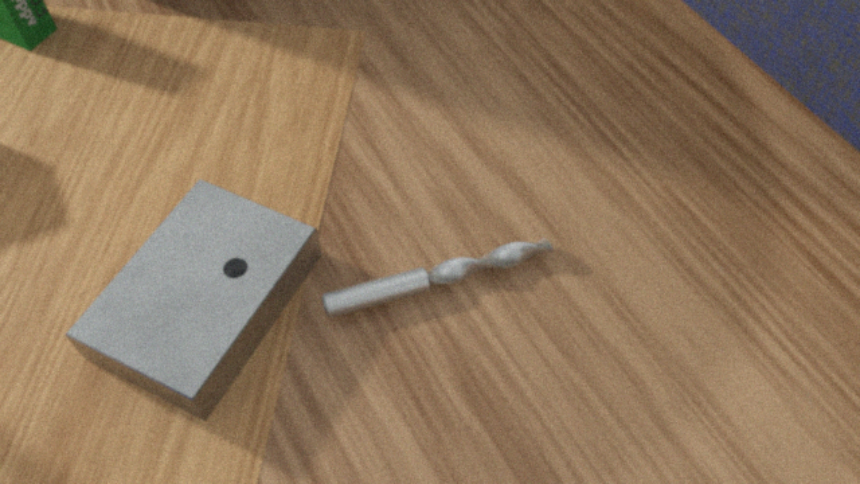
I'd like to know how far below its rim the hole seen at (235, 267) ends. 0.7 cm
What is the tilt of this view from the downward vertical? 35 degrees
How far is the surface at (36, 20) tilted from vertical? 0 degrees
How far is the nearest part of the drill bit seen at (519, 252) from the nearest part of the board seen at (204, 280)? 1.1 cm
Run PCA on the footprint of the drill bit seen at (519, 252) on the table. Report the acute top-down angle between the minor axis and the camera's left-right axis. 72 degrees
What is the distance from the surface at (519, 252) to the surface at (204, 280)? 10.5 cm
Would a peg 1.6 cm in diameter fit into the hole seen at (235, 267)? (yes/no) no
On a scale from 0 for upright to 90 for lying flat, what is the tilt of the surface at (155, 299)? 90 degrees
